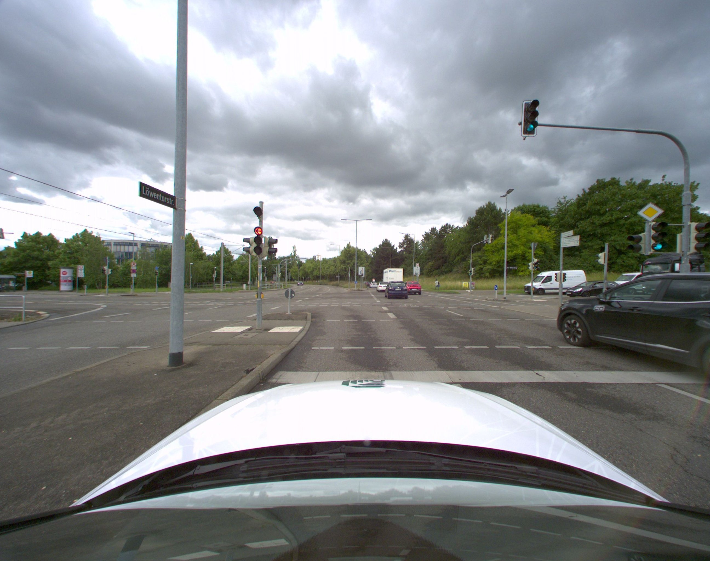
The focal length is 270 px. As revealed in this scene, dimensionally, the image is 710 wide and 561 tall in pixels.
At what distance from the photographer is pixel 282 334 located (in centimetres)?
751

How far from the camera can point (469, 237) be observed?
53.8 m

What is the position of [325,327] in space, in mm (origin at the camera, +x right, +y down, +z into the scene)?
(-1148, 1556, 8687)

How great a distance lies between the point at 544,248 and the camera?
146ft

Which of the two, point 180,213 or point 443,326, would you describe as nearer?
point 180,213

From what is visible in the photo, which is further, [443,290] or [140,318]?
[443,290]

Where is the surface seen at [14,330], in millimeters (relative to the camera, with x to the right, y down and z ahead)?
(-11356, 1668, 8736)

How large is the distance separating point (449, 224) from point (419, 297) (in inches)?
2059

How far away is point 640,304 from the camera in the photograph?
4.73 metres

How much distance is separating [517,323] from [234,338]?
8.86m

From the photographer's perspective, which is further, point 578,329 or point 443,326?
point 443,326

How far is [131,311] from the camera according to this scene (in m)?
14.4

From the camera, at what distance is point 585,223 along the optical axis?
146 feet

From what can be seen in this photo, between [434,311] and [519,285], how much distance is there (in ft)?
99.9

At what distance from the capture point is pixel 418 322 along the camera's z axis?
9.30 meters

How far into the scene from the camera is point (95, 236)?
2140 inches

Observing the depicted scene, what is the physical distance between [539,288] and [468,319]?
2379 cm

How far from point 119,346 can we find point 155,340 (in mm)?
725

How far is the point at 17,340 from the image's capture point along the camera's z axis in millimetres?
7159

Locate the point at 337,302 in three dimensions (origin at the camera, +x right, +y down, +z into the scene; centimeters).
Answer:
(-160, 166, 1883)

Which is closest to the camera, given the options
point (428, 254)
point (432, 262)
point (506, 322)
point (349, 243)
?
point (506, 322)

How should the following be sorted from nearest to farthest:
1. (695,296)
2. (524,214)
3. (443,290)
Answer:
(695,296)
(443,290)
(524,214)

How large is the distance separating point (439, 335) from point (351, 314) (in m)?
5.25
